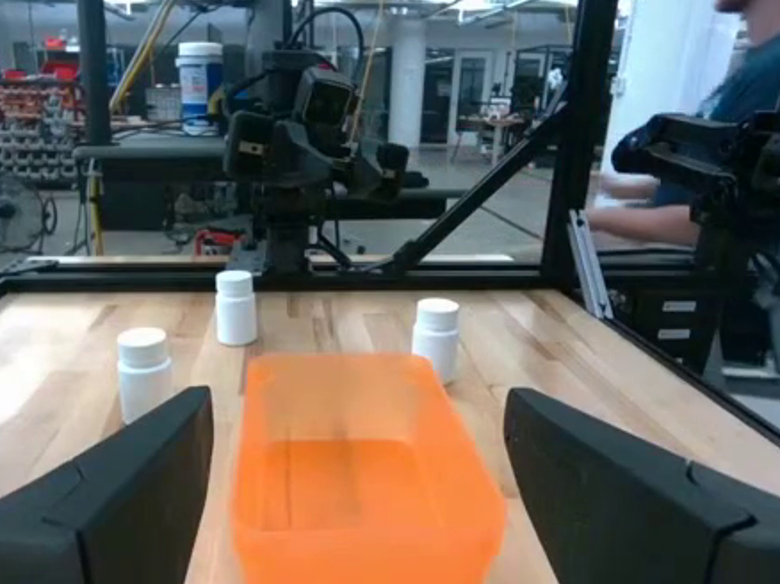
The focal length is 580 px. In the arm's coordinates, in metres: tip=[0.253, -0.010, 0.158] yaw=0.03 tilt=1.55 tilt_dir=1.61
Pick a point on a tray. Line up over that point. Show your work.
Tray: pixel (349, 467)
Going straight down, the gripper lands: below the picture
Offset right in the picture ≈ 0.020 m
Offset up in the picture ≈ 0.240 m
Picture right, in the arm's axes = (cos(yaw), sin(yaw)) = (cos(0.03), sin(0.03)) = (1.000, 0.030)
Picture up, in the arm's axes = (-sin(yaw), cos(yaw)) = (-0.030, 1.000)
Move = offset right × picture right + offset up × picture up = 0.020 × (1.000, 0.030) + 0.240 × (-0.030, 1.000) = (0.013, 0.241) m
New position = tip + move = (0.253, -0.010) + (0.013, 0.241) = (0.266, 0.231) m
Length of the move = √(0.013² + 0.241²) = 0.241 m
Already lined up (within 0.02 m)? 0.241 ≥ 0.02, so no
